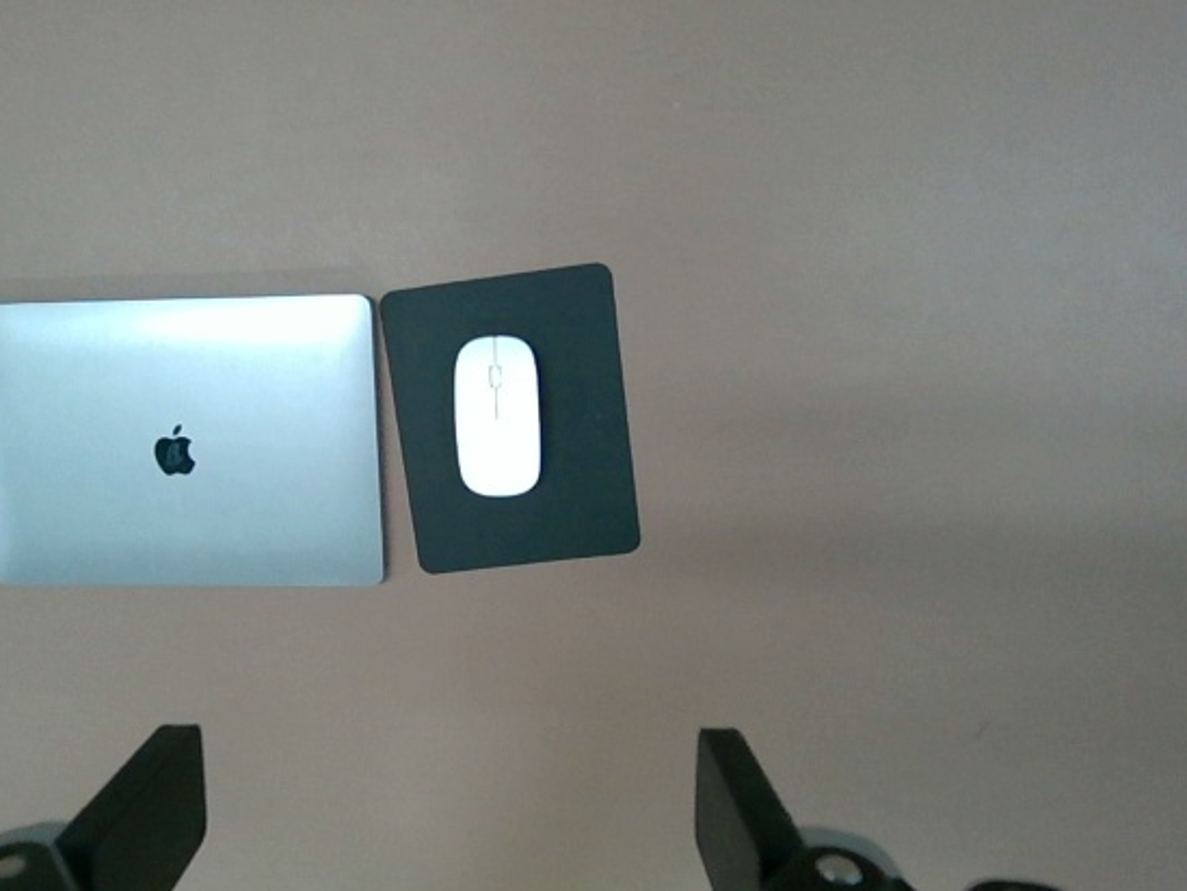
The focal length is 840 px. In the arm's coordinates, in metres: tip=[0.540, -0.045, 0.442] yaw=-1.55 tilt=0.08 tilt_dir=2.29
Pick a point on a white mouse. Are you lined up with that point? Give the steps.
White mouse: pixel (498, 370)
Spot straight below the gripper: (523, 460)
Error right in the image ≈ -0.017 m
Error up in the image ≈ 0.062 m
Image right, in the arm's axes = (cos(yaw), sin(yaw)) = (cos(-1.55), sin(-1.55)) = (0.021, -1.000)
Image up, in the arm's axes = (-sin(yaw), cos(yaw)) = (1.000, 0.021)
Move = error right × image right + error up × image up = -0.017 × (0.021, -1.000) + 0.062 × (1.000, 0.021) = (0.062, 0.018) m
New position = tip + move = (0.540, -0.045) + (0.062, 0.018) = (0.602, -0.027) m
Distance to move = √(0.062² + 0.018²) = 0.065 m
Lined up (within 0.02 m)? 0.065 ≥ 0.02, so no
